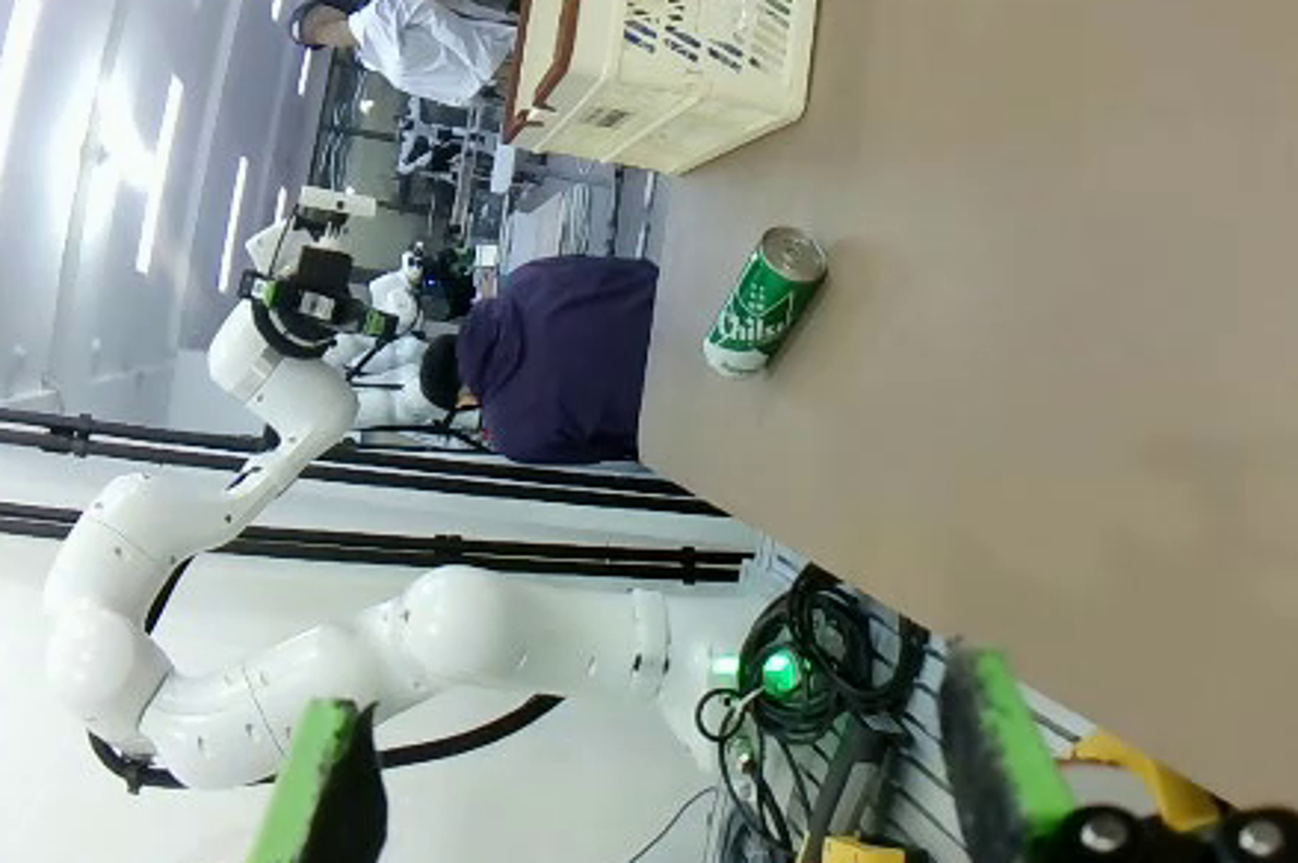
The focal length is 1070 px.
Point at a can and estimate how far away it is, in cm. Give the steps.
Pixel: (761, 299)
Opposite edges: (737, 288), (798, 323)
Size in pixels = √((798 − 737)² + (323 − 288)²) = 70 px
True size ≈ 5.4 cm
Depth = focal length × true size / size in pixels = 1070 × 5.4 / 70 = 82.5 cm
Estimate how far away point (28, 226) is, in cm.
278.9
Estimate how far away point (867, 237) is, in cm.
70.0
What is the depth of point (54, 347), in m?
3.06
